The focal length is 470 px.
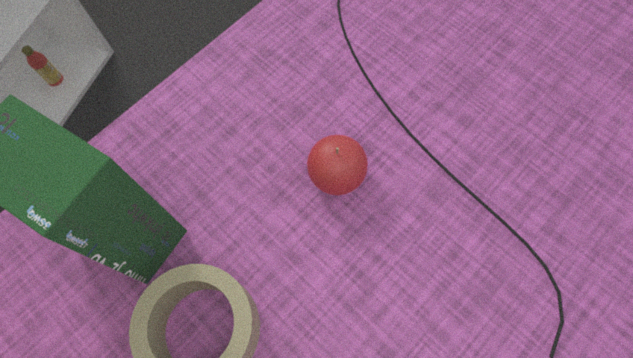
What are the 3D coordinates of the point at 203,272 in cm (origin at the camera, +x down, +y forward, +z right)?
(8.4, 42.5, -10.2)

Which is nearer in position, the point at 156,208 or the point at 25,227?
the point at 156,208

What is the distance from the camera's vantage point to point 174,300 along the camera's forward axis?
0.451 meters

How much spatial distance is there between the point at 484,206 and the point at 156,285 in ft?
1.082

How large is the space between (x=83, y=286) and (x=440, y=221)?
36.7 cm

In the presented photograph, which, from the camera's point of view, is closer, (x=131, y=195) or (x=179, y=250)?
(x=131, y=195)

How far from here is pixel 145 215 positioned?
0.401m

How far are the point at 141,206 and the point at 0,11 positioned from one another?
1.271 metres

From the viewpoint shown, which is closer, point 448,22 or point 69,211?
point 69,211

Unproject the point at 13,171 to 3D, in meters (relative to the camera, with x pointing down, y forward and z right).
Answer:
(-0.005, 0.320, -0.206)

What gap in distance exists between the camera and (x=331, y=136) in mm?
472

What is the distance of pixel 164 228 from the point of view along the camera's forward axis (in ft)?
1.452

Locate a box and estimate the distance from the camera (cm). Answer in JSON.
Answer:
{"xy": [80, 195], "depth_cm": 31.4}

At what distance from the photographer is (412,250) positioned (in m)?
0.474

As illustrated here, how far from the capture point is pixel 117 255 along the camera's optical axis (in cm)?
39.3

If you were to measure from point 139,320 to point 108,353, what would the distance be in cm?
7.0

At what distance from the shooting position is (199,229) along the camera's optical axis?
49.1cm

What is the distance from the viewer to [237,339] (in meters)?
0.402
